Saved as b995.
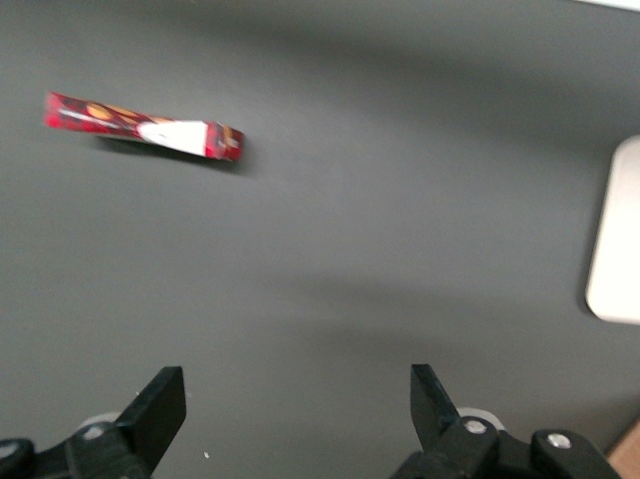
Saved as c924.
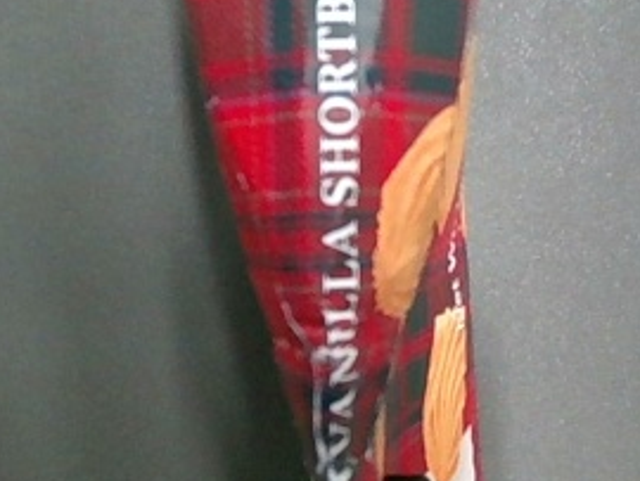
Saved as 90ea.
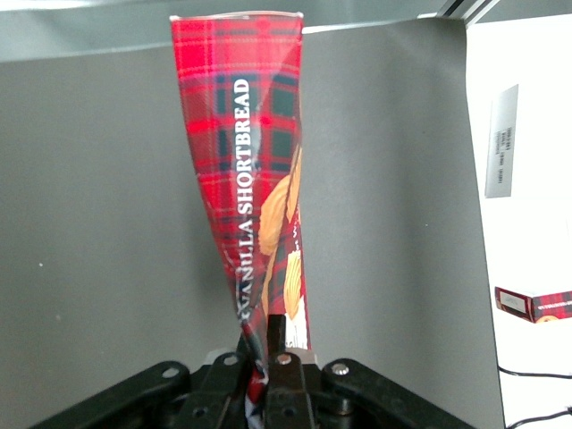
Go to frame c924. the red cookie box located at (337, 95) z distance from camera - 106 millimetres
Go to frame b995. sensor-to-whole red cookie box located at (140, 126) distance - 456 millimetres
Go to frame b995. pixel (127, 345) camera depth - 607 millimetres
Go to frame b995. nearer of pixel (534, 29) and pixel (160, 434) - Pixel (160, 434)
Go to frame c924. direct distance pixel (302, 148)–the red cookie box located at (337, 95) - 7 millimetres
